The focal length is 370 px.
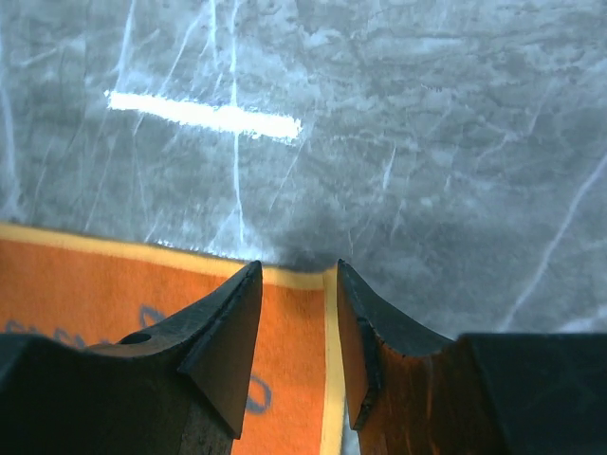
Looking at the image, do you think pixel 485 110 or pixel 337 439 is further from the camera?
pixel 337 439

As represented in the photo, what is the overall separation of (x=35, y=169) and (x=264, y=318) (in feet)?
0.419

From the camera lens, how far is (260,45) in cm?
14.9

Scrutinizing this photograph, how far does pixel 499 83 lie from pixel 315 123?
7.2cm

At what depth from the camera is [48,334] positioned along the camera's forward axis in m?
0.191

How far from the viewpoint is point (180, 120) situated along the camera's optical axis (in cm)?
16.0

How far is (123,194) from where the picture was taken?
0.170 metres

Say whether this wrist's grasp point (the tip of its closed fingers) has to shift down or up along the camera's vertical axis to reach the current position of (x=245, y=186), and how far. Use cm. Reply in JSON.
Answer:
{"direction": "up", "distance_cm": 3.6}

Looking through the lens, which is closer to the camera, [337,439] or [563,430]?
[563,430]

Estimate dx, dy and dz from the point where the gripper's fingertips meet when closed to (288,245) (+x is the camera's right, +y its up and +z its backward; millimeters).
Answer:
(-4, 10, -17)

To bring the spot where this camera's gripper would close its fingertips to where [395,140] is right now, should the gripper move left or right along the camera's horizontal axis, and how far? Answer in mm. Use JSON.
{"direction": "right", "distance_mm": 39}

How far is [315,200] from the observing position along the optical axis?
16.0 centimetres

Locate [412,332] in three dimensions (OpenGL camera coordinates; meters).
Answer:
(0.022, -0.023, -0.079)

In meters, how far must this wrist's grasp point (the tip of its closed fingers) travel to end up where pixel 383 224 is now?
0.042

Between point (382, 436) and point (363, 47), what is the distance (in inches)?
5.22

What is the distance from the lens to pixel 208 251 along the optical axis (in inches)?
6.76

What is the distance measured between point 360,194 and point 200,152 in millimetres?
72

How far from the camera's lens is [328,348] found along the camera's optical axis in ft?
0.569

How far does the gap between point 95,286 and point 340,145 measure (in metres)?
0.137

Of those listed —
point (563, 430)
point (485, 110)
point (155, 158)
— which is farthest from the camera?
point (155, 158)

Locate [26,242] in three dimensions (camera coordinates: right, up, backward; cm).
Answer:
(-14.0, -0.8, -18.1)

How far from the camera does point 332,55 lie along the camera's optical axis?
146mm

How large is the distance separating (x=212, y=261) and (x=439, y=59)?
12.7 cm

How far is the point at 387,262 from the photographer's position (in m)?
0.163

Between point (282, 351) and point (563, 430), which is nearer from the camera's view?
point (563, 430)

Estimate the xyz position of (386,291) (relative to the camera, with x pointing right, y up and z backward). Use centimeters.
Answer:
(3.4, -2.9, -16.6)

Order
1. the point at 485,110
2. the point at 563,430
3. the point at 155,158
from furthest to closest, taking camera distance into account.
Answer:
the point at 155,158 > the point at 485,110 > the point at 563,430
